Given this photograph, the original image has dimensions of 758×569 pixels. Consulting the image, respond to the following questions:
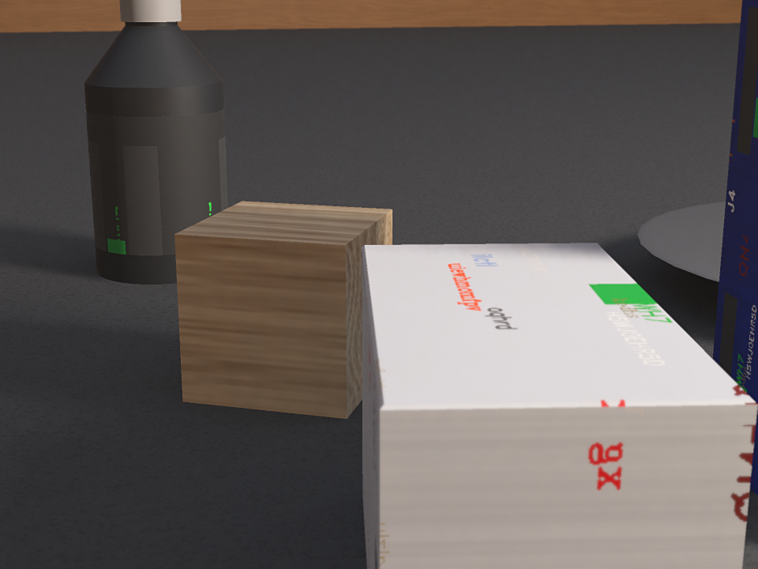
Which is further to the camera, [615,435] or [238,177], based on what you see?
[238,177]

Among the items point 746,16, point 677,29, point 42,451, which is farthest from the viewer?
point 677,29

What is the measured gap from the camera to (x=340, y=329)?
388 mm

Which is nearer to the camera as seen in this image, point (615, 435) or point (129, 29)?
point (615, 435)

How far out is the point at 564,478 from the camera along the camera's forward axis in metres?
0.20

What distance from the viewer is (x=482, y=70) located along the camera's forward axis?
185.8 centimetres

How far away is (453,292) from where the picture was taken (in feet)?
0.88

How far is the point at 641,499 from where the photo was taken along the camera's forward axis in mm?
204

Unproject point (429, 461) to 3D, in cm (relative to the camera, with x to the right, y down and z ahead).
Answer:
(0.9, 3.1, 20.0)

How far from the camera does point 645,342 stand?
23.1 cm

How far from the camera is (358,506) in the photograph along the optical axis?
33.0 centimetres

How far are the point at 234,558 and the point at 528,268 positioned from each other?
0.359 ft

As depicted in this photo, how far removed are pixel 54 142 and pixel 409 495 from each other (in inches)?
36.30

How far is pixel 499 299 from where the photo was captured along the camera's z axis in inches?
10.34

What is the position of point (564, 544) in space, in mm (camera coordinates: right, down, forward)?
(34, 47, 206)

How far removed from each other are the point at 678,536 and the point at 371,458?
0.07 metres

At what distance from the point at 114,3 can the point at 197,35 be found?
0.40m
